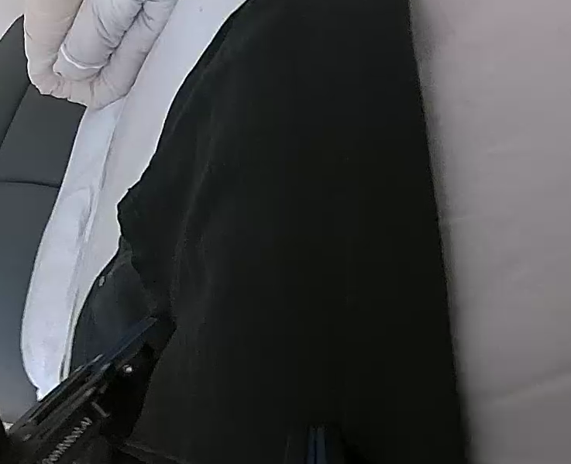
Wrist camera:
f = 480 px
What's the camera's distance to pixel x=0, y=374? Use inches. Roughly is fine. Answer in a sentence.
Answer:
The camera is separated from pixel x=0, y=374 by 52in.
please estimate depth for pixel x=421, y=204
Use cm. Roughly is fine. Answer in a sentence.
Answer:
Seen from the camera, pixel x=421, y=204 lies at a depth of 12cm.
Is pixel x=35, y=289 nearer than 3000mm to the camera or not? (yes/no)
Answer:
Yes
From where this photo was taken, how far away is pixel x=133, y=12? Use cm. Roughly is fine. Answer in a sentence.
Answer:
Pixel x=133, y=12 is at a depth of 109cm.
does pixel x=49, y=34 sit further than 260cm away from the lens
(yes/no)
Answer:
No
